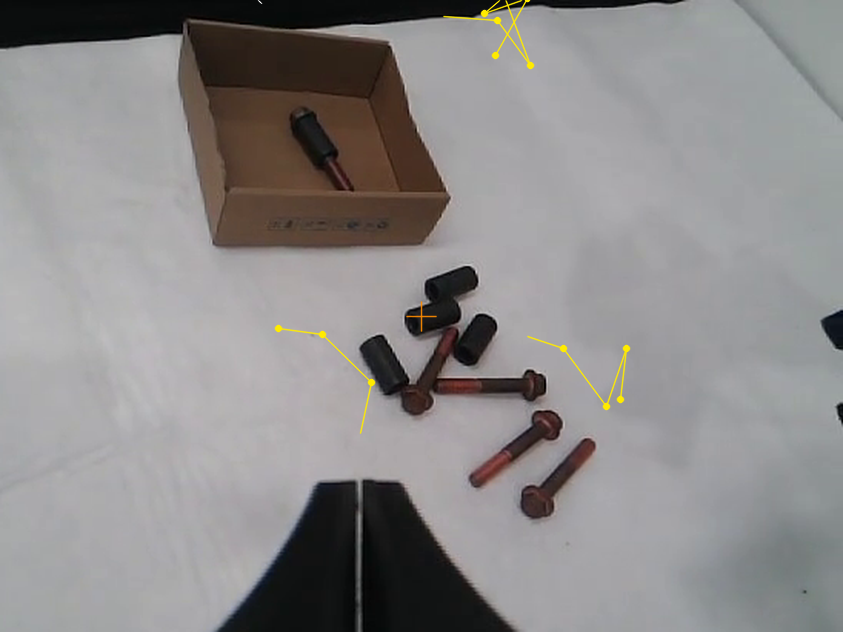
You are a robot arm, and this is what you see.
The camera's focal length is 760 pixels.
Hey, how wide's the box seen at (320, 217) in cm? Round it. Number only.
15
